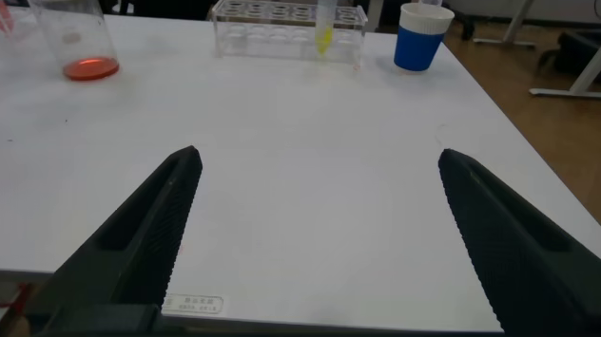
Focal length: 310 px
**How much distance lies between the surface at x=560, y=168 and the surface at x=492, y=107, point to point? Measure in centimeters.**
145.4 centimeters

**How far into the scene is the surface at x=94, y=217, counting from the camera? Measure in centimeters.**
26.2 centimeters

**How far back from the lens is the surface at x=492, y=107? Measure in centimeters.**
43.9 centimeters

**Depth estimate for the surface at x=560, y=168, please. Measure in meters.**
1.499 meters

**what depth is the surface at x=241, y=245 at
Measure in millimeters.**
252 millimeters

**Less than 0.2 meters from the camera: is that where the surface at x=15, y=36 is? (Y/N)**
N

